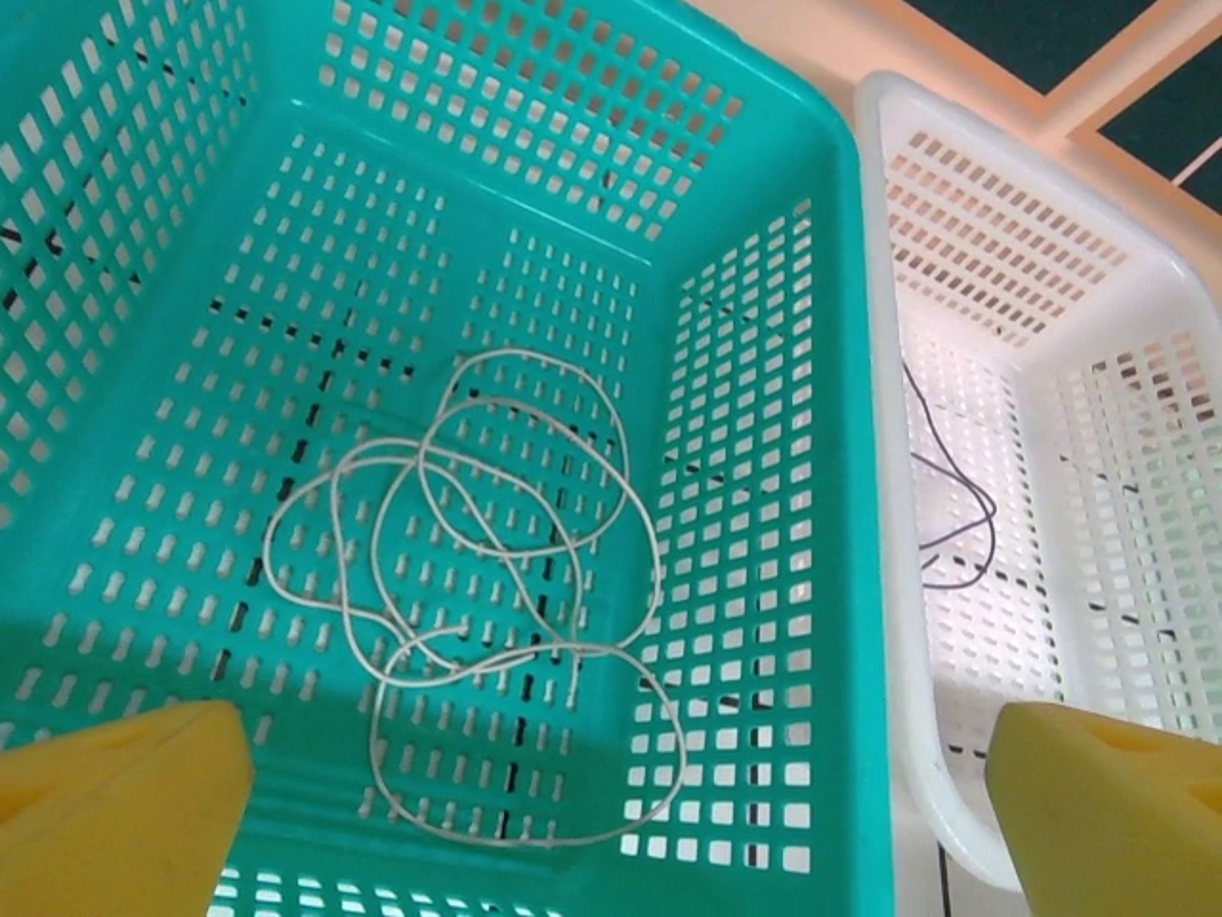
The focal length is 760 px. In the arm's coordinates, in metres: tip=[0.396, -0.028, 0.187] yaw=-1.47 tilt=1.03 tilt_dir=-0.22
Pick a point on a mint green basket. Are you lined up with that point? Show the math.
Mint green basket: at (277, 209)
Spot straight below the gripper: (353, 809)
Gap right in the picture ~ -0.065 m
Gap up in the picture ~ 0.215 m
Picture right, in the arm's axes = (cos(yaw), sin(yaw)) = (cos(-1.47), sin(-1.47)) = (0.101, -0.995)
Picture up, in the arm's axes = (-sin(yaw), cos(yaw)) = (0.995, 0.101)
Move = gap right * picture right + gap up * picture up = -0.065 * (0.101, -0.995) + 0.215 * (0.995, 0.101) = (0.207, 0.086) m
Goal = tip + move = (0.396, -0.028) + (0.207, 0.086) = (0.603, 0.058) m
Distance to move = sqrt(0.207**2 + 0.086**2) = 0.224 m
Lined up (within 0.02 m)? 0.224 >= 0.02, so no
